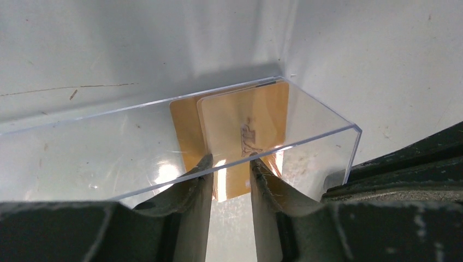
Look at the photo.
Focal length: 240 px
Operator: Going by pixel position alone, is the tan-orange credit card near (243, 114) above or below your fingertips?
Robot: above
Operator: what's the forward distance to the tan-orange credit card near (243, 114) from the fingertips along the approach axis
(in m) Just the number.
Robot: 0.020
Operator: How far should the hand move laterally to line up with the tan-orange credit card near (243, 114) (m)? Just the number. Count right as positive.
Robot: +0.008
